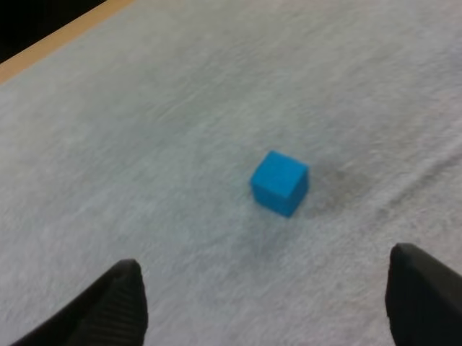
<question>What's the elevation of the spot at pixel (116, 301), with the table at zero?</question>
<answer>about 25.5 cm</answer>
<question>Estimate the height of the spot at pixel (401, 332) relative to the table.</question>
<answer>about 23.5 cm</answer>
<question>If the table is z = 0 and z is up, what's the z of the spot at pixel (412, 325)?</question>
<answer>about 24.1 cm</answer>
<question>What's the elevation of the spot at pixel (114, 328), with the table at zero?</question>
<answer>about 25.3 cm</answer>
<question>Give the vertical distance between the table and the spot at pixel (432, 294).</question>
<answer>about 25.2 cm</answer>
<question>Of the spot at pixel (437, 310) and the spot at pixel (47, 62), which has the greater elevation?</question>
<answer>the spot at pixel (437, 310)</answer>
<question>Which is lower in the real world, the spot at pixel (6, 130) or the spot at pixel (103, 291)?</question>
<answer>the spot at pixel (6, 130)</answer>
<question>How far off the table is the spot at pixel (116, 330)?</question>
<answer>about 25.2 cm</answer>
